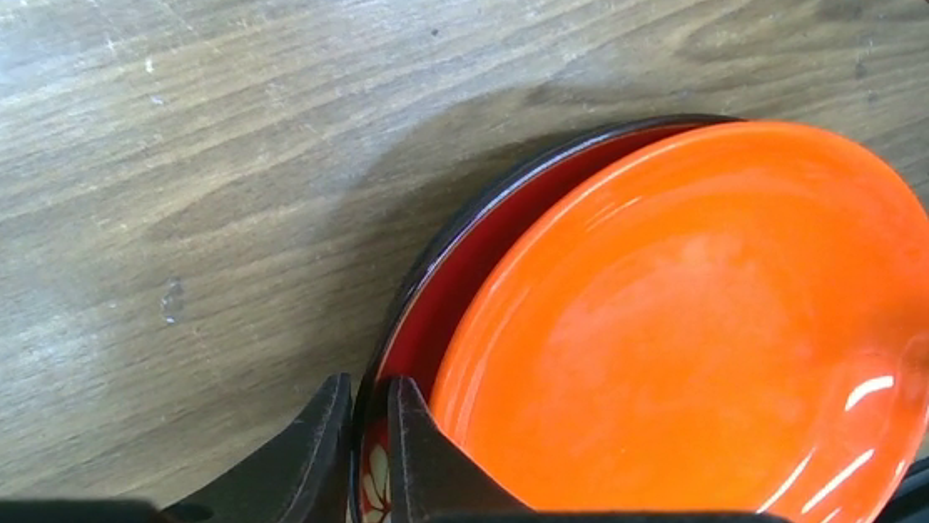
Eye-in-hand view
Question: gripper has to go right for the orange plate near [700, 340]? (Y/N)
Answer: Y

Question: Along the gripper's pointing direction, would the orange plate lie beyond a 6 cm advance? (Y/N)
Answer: N

